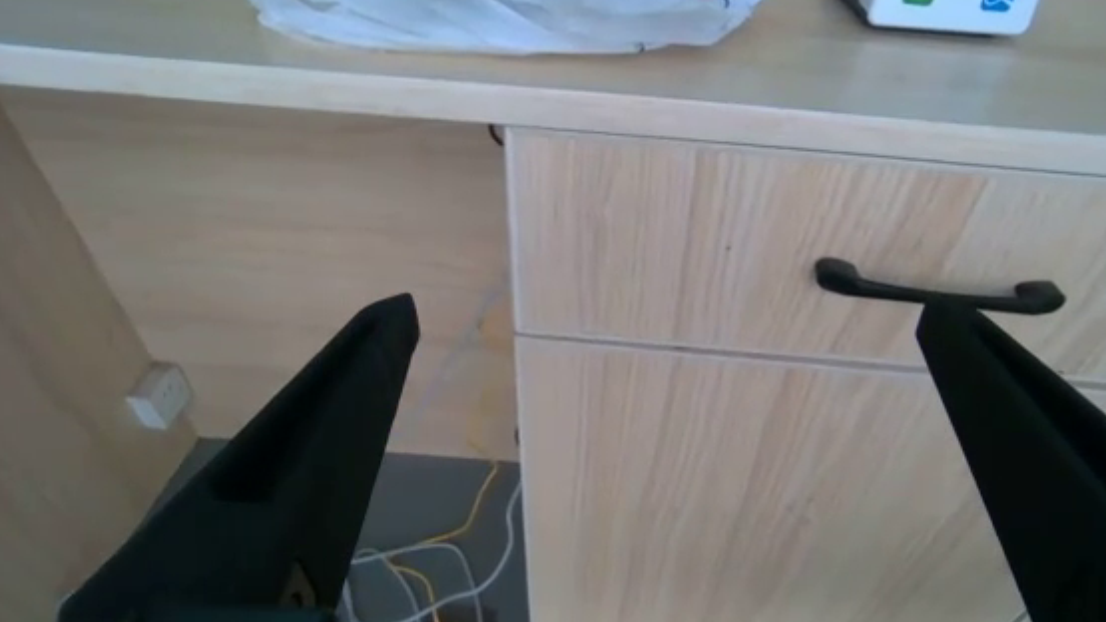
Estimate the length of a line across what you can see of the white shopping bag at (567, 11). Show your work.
Physical size ≈ 22.4 cm
Endpoints: (260, 11), (752, 11)
Apparent size = 752 - 260 = 492 px
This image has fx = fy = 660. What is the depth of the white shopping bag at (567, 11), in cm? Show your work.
Depth = focal length · physical size / apparent size = 660 · 22.4 / 492 = 30.0 cm
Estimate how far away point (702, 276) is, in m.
0.34
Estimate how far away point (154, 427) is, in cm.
117.2
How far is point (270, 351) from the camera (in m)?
1.15
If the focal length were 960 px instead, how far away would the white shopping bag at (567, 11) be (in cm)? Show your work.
Depth = focal length · physical size / apparent size = 960 · 22.4 / 492 = 43.7 cm
